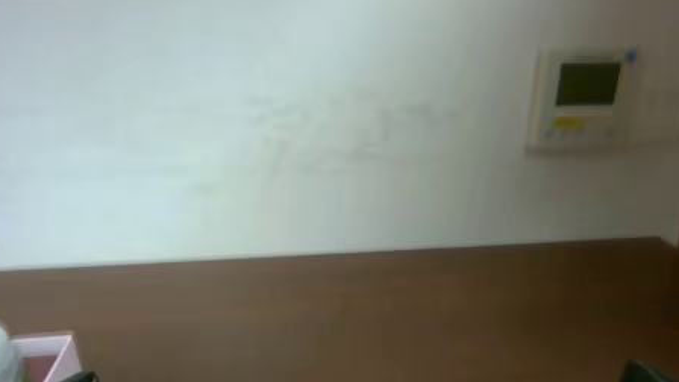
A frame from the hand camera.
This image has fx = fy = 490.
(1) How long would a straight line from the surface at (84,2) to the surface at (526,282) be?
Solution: Somewhere around 59.6 cm.
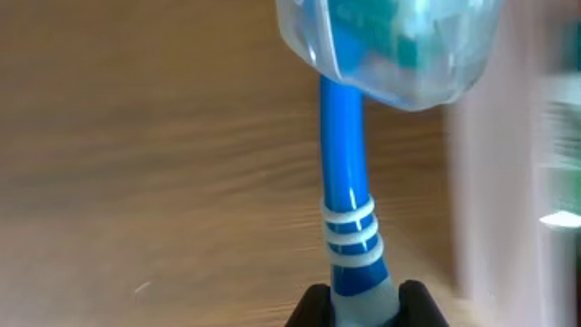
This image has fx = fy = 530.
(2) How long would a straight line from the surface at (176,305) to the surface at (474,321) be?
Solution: Somewhere around 13.9 cm.
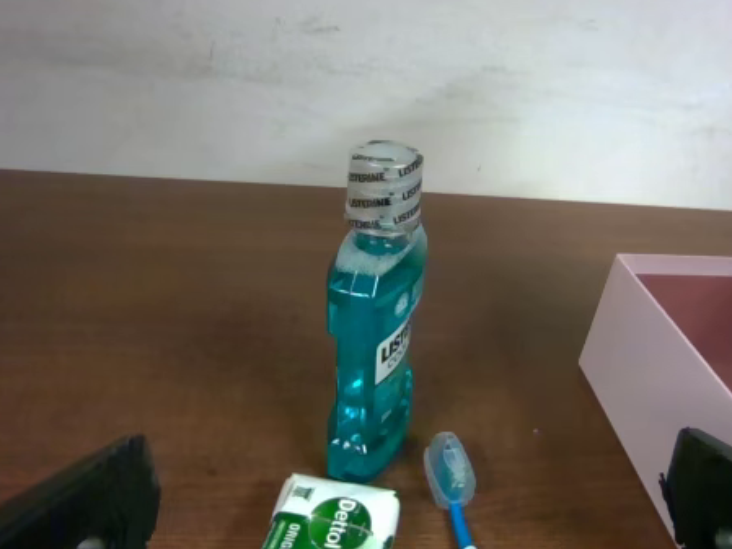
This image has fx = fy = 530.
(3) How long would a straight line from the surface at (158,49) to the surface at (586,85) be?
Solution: Somewhere around 45.0 cm.
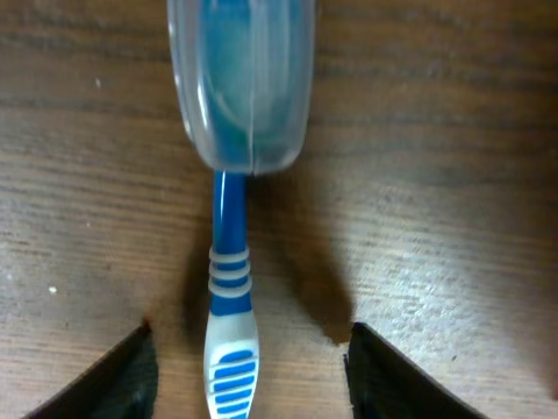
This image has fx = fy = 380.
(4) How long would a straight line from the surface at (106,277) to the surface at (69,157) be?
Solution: Somewhere around 2.9 cm.
